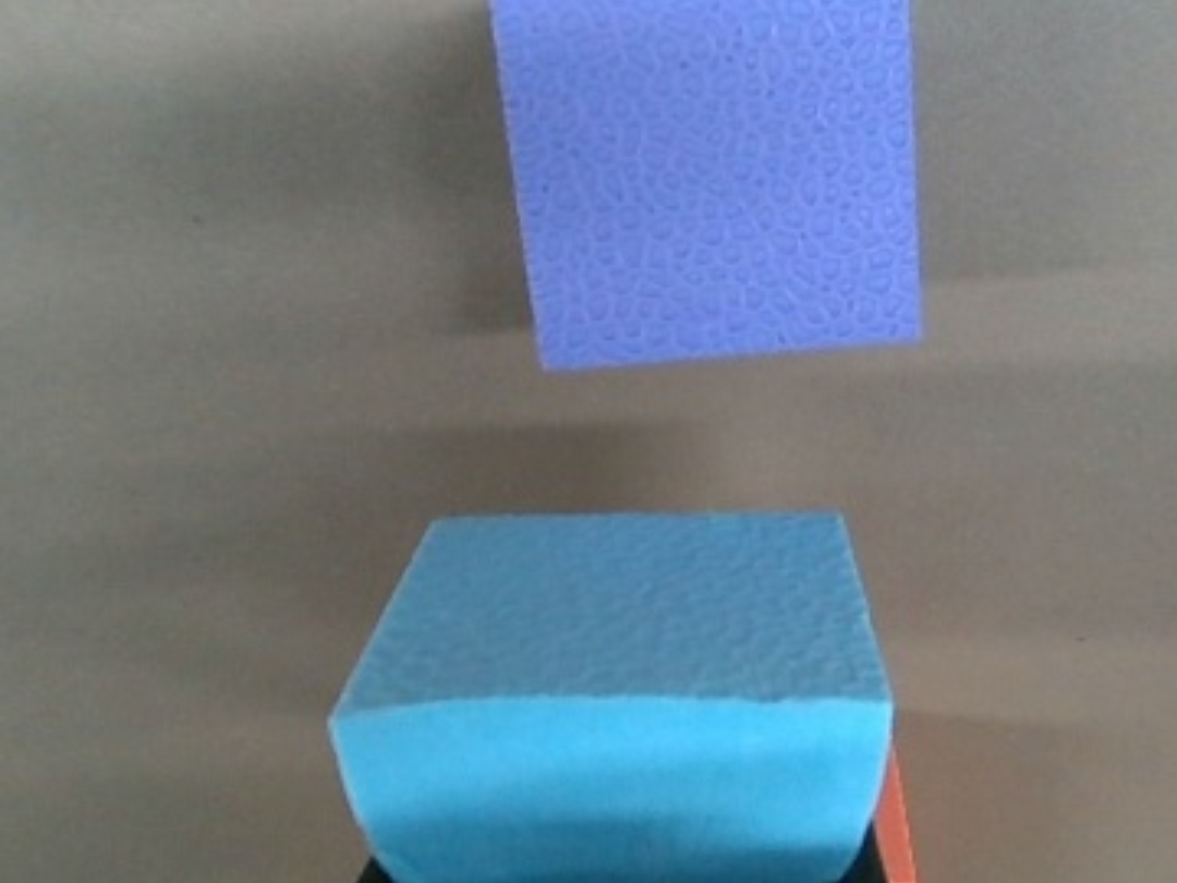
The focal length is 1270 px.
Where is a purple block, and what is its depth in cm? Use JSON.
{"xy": [701, 106], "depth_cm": 18.5}
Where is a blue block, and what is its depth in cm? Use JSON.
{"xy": [609, 727], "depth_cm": 12.5}
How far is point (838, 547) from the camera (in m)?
0.16
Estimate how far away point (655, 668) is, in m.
0.13
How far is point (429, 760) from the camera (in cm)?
12.6
